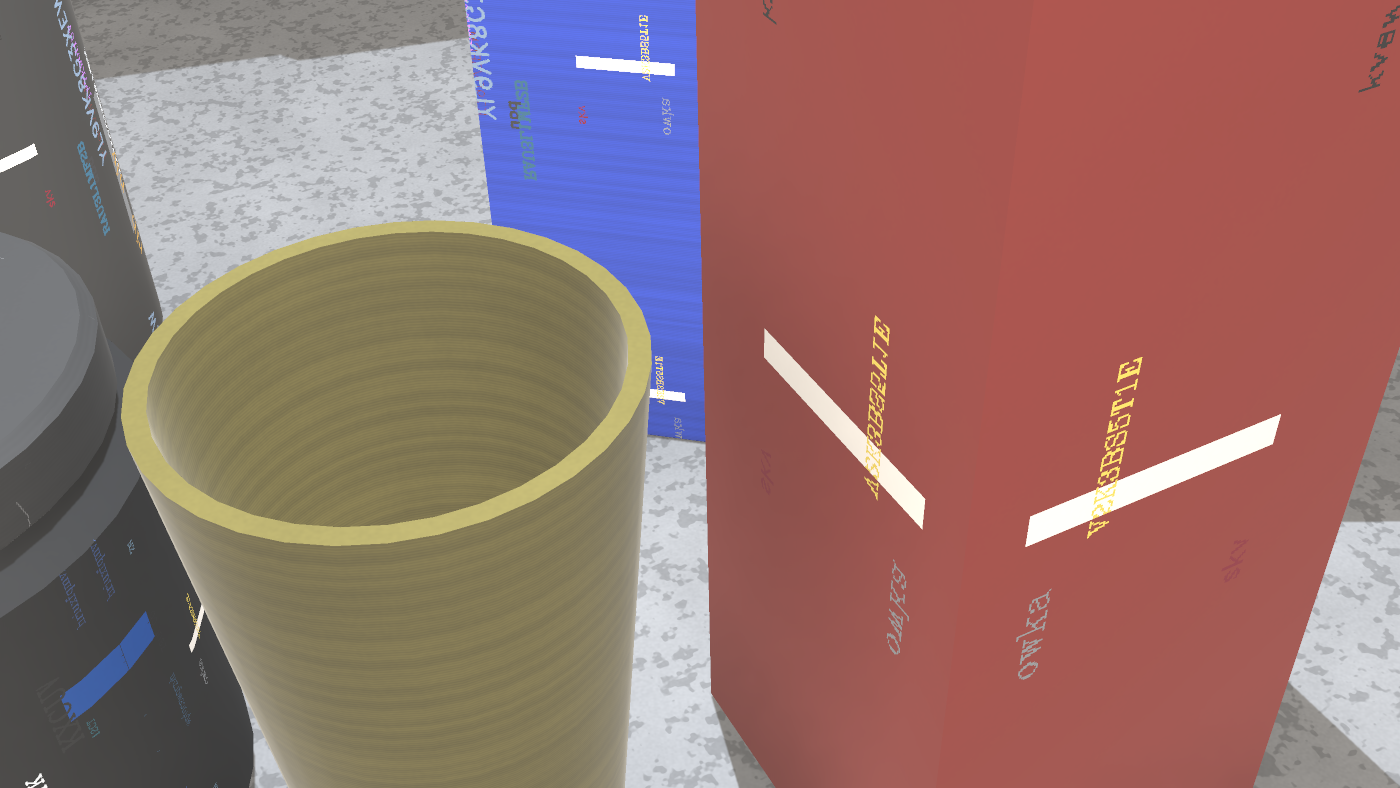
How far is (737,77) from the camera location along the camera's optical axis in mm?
204

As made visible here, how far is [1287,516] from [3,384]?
180mm

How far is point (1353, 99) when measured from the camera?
0.569 feet

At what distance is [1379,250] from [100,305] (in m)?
0.28

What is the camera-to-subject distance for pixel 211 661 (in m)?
0.26

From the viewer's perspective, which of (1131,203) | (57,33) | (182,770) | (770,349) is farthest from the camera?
(57,33)

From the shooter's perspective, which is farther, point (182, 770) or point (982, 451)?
point (182, 770)

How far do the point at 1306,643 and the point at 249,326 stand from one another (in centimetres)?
21.1

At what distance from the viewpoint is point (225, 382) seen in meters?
0.21

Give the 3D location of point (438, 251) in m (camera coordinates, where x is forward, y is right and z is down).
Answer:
(0.223, -0.038, -0.021)

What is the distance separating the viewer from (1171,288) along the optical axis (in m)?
0.18

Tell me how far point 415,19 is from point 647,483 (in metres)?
0.25

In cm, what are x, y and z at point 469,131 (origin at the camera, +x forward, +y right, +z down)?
(47.0, -7.0, -8.0)

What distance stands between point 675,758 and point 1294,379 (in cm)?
13.7

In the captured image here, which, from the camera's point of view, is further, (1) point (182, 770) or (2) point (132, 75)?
(2) point (132, 75)

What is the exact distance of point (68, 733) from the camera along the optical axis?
222 millimetres

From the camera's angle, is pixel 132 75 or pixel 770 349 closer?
pixel 770 349

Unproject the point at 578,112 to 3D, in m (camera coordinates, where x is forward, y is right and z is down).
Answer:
(0.307, -0.024, -0.056)

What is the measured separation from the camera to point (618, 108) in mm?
305

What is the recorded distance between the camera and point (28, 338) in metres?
0.22

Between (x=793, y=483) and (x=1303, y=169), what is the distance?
0.09 m

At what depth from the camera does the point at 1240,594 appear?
227 mm

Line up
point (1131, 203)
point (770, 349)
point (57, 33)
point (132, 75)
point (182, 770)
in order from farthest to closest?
point (132, 75) → point (57, 33) → point (182, 770) → point (770, 349) → point (1131, 203)
